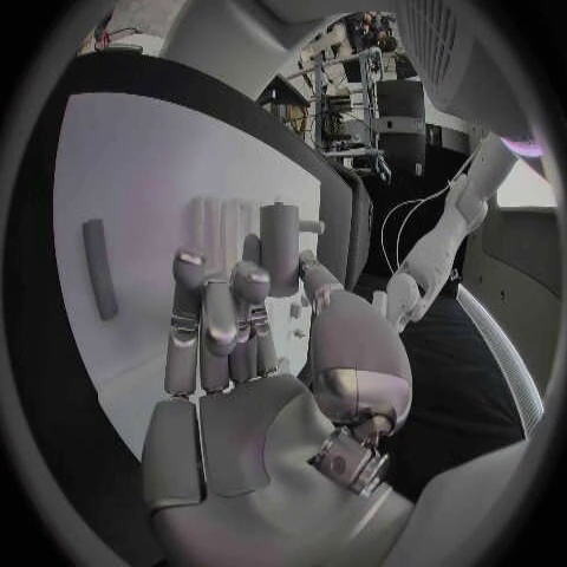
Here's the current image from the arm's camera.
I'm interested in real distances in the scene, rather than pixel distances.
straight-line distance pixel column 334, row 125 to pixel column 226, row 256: 130.1 centimeters.
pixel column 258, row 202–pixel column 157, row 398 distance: 20.0 centimeters.
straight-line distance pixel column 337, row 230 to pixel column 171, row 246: 46.9 centimeters.
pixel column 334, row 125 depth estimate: 93.5 centimeters.
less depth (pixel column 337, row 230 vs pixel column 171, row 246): Pixel column 171, row 246.
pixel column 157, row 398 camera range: 10.9 centimeters.
